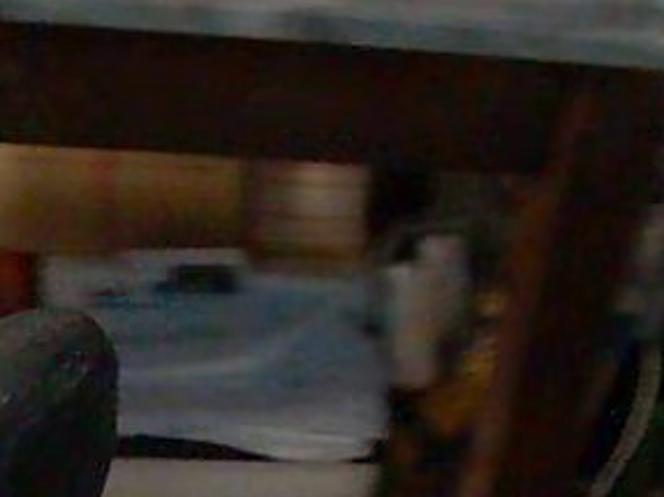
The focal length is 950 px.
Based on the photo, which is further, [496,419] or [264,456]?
[264,456]

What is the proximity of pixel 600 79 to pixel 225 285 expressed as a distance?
61.5cm

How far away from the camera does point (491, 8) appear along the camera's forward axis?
520 mm

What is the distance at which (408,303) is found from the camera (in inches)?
42.17

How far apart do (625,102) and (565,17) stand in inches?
2.34

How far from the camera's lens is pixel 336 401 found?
0.946 metres

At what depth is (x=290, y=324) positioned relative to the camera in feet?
3.364

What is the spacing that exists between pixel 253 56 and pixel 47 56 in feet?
0.348

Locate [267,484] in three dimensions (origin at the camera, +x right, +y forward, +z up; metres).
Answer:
(-0.065, 0.931, -0.238)

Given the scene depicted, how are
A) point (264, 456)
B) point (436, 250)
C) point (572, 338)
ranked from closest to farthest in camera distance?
1. point (572, 338)
2. point (264, 456)
3. point (436, 250)

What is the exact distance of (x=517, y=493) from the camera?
694 millimetres

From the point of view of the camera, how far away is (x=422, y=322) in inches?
42.30

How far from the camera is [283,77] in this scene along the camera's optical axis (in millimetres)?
509

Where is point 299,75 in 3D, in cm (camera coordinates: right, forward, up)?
(-1.7, 50.8, 9.2)

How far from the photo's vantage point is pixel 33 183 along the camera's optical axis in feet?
3.396

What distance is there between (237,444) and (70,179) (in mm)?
353

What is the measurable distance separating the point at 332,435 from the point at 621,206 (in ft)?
1.443

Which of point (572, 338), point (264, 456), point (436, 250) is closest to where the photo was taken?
point (572, 338)

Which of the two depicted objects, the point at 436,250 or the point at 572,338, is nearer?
the point at 572,338

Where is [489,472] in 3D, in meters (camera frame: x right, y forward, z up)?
(0.118, 0.690, -0.169)

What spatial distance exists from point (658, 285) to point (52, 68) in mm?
650

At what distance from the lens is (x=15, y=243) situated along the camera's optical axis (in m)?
1.075
